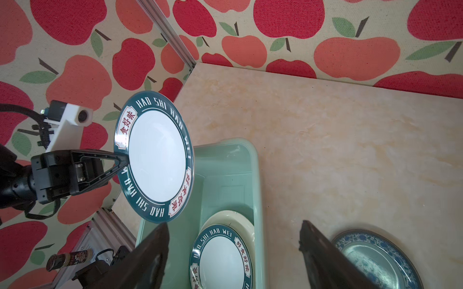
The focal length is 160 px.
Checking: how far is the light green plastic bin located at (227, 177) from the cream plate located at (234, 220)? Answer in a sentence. distance from the light green plastic bin located at (227, 177) to the cream plate located at (234, 220) is roughly 12.6cm
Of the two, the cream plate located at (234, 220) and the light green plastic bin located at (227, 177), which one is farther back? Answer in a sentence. In this photo, of the cream plate located at (234, 220) and the light green plastic bin located at (227, 177), the more distant one is the light green plastic bin.
